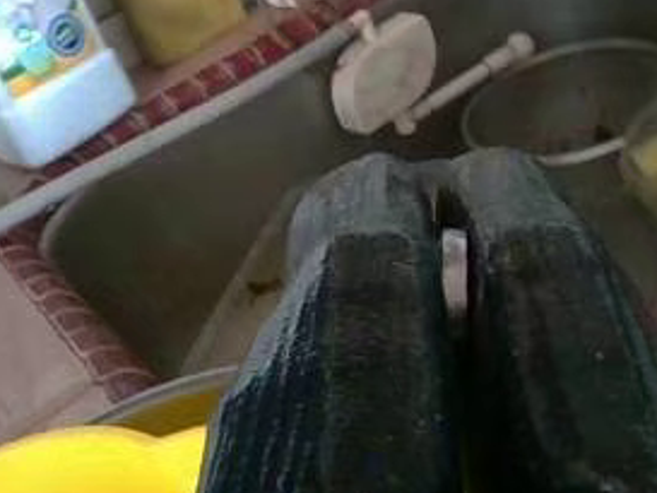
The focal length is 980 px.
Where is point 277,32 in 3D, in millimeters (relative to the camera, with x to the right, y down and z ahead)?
(-29, -124, 551)

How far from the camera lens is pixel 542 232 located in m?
0.07

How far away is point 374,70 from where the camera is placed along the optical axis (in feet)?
1.81

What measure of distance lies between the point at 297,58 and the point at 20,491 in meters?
0.35

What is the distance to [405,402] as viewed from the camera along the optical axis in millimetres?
63

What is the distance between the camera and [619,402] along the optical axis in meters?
0.06

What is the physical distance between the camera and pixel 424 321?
6.8cm

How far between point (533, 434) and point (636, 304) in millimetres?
15

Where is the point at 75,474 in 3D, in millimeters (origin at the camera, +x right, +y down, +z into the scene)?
(-52, 47, 209)

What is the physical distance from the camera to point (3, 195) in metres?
0.48

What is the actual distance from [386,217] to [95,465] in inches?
5.77

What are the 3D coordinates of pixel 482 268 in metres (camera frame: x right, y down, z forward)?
(0.012, 0.002, 0.075)

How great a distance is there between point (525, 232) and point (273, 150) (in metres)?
0.48

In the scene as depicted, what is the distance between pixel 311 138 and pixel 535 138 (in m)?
0.13

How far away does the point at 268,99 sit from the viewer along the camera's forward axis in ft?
1.76

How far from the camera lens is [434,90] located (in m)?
0.58

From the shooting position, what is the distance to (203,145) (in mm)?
518

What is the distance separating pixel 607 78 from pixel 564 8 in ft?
0.18
